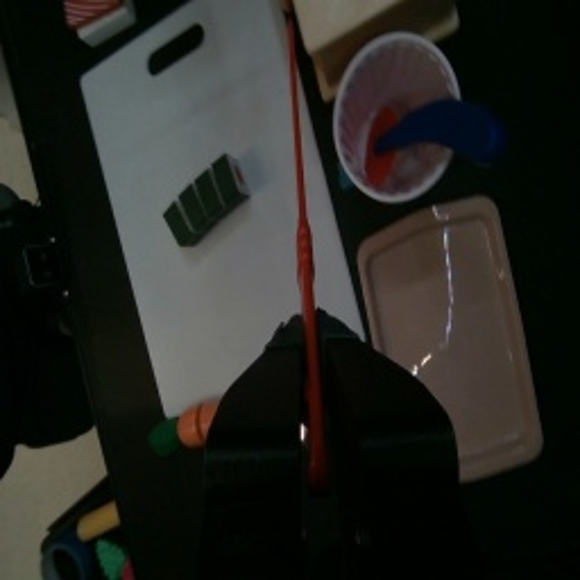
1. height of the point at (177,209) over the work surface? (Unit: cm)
4.0 cm
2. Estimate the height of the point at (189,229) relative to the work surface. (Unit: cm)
3.9 cm
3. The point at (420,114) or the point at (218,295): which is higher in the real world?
the point at (420,114)
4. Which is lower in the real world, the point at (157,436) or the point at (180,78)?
the point at (180,78)
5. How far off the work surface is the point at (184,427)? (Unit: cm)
3.4 cm
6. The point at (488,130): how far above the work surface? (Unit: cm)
14.7 cm
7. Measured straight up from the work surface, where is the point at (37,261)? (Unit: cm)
2.7 cm
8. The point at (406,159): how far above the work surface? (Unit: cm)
4.5 cm
